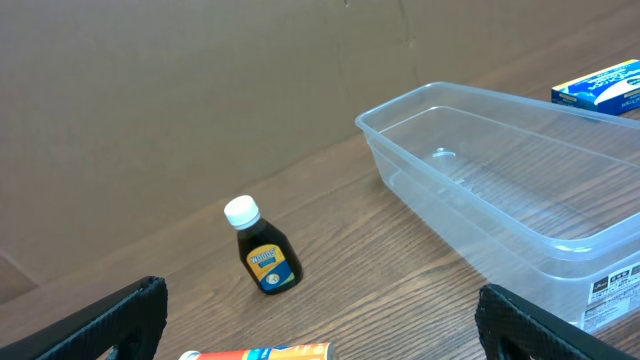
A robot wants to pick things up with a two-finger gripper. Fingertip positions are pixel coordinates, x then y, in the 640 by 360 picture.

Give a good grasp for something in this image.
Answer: [[224, 238], [277, 220]]

